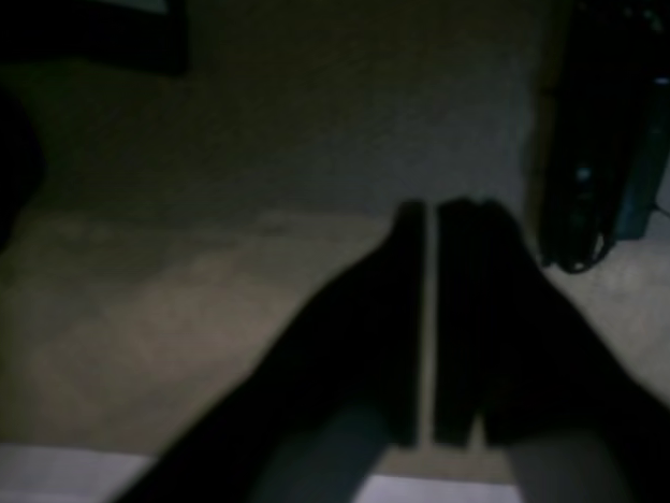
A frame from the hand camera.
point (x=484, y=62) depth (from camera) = 60 cm.
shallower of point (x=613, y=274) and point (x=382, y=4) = Point (x=382, y=4).
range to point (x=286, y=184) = 73 cm.
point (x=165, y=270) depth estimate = 85 cm.
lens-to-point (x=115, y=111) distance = 73 cm.
